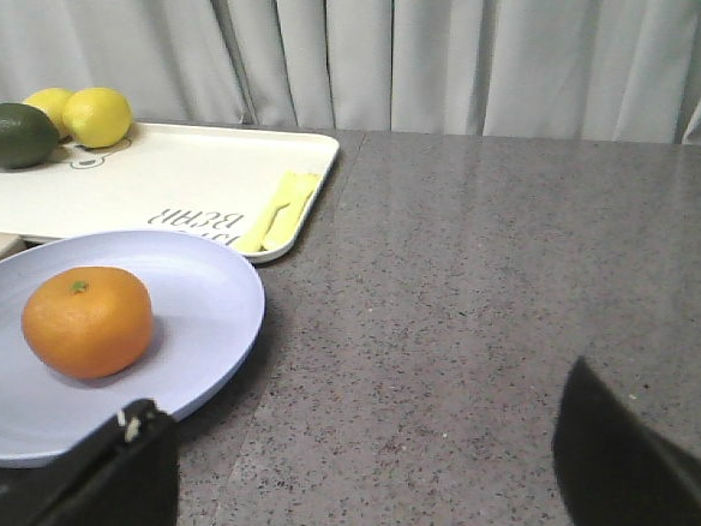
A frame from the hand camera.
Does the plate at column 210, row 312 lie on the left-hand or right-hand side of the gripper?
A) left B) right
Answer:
A)
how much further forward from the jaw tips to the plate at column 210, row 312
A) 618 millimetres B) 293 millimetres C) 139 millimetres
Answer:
B)
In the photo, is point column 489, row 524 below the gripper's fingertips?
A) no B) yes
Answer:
B)
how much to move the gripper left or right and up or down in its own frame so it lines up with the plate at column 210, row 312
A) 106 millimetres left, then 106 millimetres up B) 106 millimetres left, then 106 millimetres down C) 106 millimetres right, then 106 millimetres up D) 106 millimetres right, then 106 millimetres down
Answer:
B)
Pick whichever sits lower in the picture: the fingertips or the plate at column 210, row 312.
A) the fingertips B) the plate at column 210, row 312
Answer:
A)
